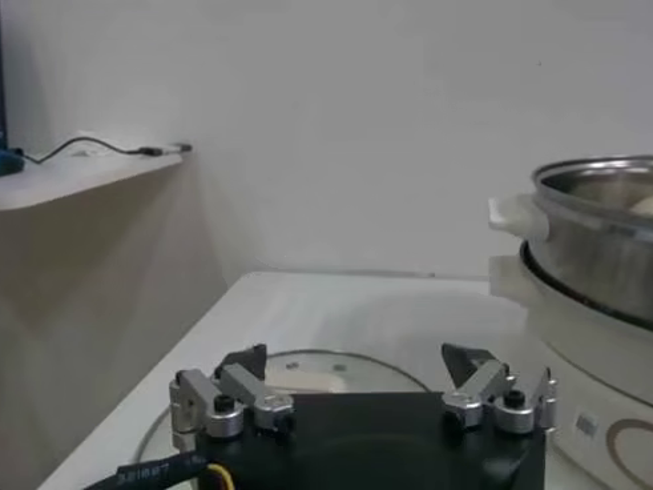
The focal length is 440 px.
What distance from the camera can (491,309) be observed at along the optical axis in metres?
0.615

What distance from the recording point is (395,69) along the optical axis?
64.0cm

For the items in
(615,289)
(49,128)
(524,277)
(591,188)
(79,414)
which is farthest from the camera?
(79,414)

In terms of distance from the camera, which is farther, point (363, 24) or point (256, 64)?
point (256, 64)

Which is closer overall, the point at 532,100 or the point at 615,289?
the point at 615,289

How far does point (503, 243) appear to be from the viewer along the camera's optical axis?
26.93 inches

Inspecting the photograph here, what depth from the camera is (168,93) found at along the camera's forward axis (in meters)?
0.736

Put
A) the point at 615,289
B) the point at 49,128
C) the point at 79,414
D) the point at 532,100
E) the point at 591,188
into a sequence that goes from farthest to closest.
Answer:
1. the point at 79,414
2. the point at 49,128
3. the point at 532,100
4. the point at 591,188
5. the point at 615,289

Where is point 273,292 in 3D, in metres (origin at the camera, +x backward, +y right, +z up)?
(-0.695, -0.084, -0.075)

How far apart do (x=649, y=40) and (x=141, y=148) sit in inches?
29.18

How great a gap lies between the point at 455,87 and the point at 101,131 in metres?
0.611

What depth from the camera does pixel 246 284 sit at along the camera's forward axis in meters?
0.727

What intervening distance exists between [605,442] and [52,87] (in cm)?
93.8

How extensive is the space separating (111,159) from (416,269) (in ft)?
1.708

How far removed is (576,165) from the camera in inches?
17.13

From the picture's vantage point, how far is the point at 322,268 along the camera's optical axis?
2.530ft

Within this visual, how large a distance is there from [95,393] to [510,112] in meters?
1.036

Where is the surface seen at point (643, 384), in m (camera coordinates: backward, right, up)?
(-0.280, 0.208, -0.091)

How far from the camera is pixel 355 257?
751mm

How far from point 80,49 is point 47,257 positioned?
425 millimetres

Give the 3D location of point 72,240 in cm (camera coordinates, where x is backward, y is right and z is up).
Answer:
(-87.9, -51.0, 0.9)

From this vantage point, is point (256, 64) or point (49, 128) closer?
point (256, 64)

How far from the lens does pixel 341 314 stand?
616mm
